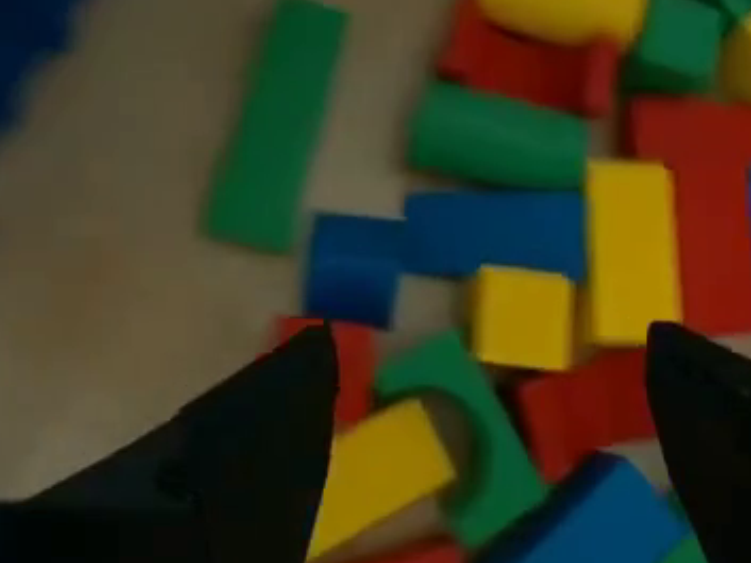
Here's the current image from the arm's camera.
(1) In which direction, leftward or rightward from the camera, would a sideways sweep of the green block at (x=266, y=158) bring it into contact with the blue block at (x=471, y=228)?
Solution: rightward
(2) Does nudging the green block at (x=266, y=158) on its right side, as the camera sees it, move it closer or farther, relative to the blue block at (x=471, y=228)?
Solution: farther
